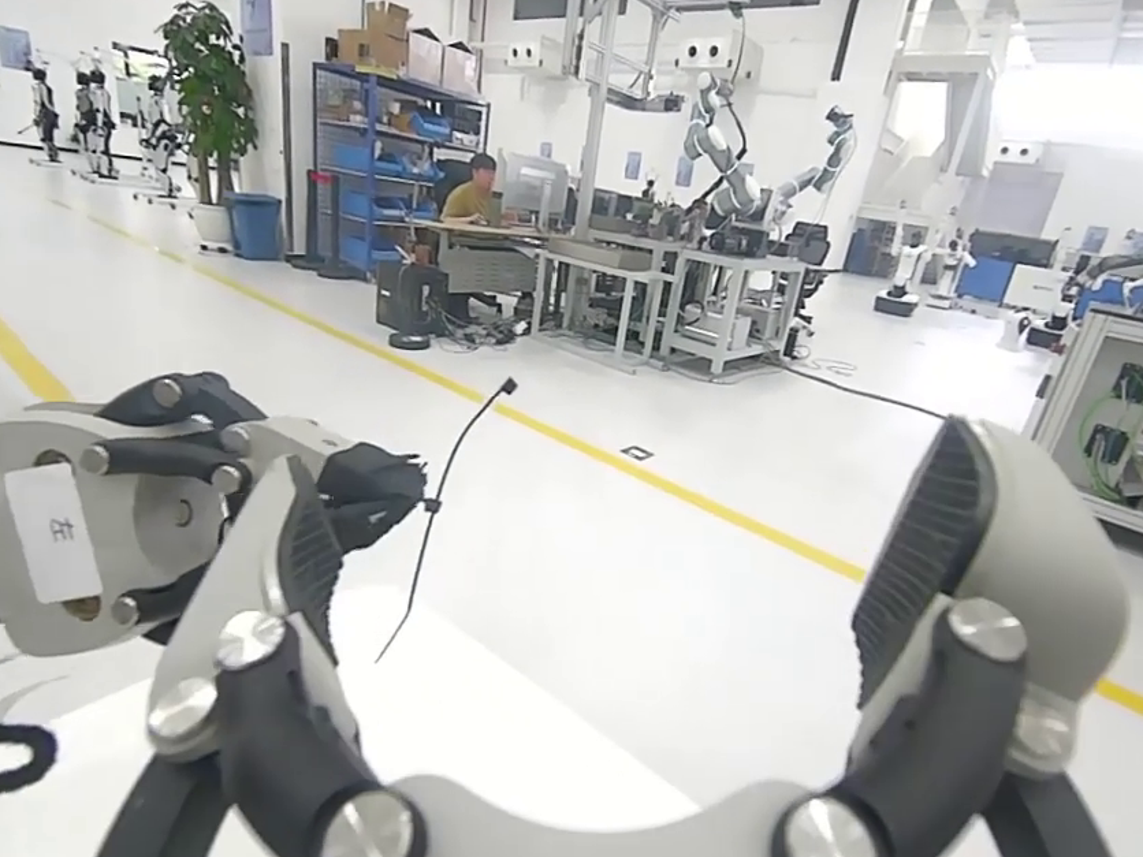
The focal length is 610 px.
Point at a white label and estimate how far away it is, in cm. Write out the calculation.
Position in the image: (44, 499)
Opposite edges: (36, 467), (70, 600)
Size in pixels = sqrt((70 - 36)^2 + (600 - 467)^2) = 137 px
Real size ≈ 3.9 cm
Depth = focal length * real size / size in pixels = 610 * 3.9 / 137 = 17.4 cm
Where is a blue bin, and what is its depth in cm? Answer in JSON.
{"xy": [257, 238], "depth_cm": 498.3}
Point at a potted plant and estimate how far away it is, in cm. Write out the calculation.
Position in the image: (208, 78)
Opposite edges: (183, 128), (253, 116)
Size in pixels = sqrt((253 - 183)^2 + (128 - 116)^2) = 71 px
Real size ≈ 53.9 cm
Depth = focal length * real size / size in pixels = 610 * 53.9 / 71 = 463.1 cm
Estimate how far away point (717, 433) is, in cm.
316.2
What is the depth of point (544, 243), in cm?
417.8
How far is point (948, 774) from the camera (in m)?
0.064
